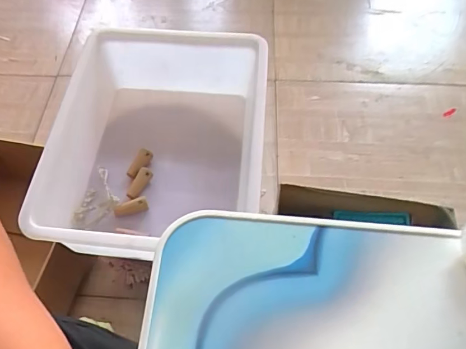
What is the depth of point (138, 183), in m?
0.63
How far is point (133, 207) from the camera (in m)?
0.60
